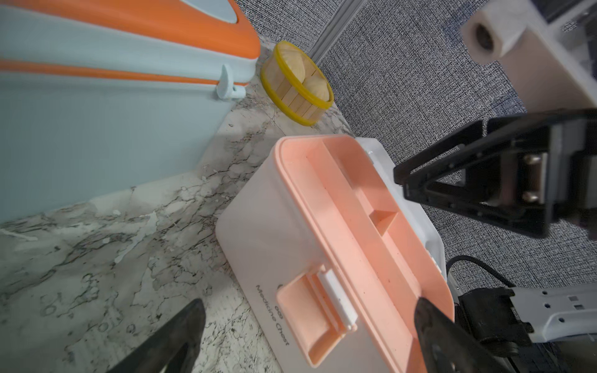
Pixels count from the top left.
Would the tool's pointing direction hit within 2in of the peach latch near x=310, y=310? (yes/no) yes
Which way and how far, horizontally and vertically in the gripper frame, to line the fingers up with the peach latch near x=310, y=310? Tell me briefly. It's 0.1in right and 0.9in down in the gripper's frame.
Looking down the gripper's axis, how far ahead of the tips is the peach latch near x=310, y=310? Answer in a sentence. The peach latch near x=310, y=310 lies ahead of the gripper tips, along the gripper axis, by 0.6in.
